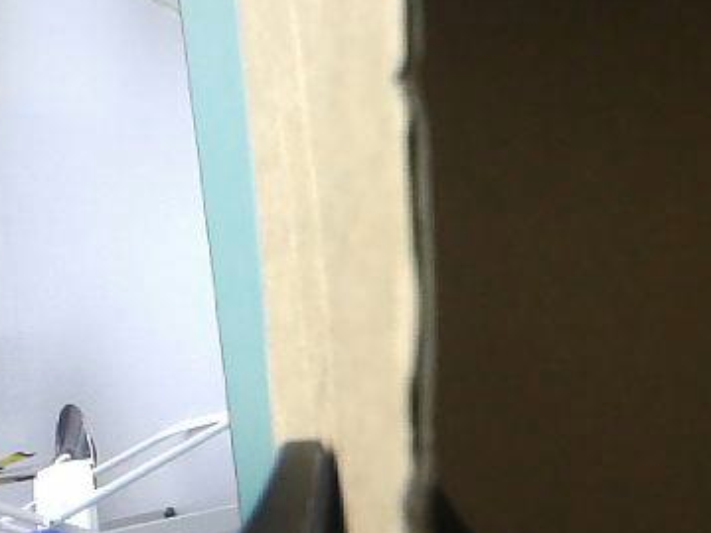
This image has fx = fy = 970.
Estimate the real-world distance between pixel (344, 496) and pixel (151, 26). Give it in m.
2.54

Under 1m from the camera, pixel (188, 346)? (yes/no)
No.

I need to know which is nearer the camera, pixel (344, 496) or pixel (178, 200).
pixel (344, 496)

Nearer to camera: pixel (133, 50), or pixel (698, 283)?
pixel (698, 283)

Determine the distance from pixel (698, 283) to pixel (133, 50). Give it in m.
2.59

please estimate depth for pixel (151, 26)
Give it in m.
2.50

Pixel (117, 198) is how far from the camera? Give it in m.
2.72

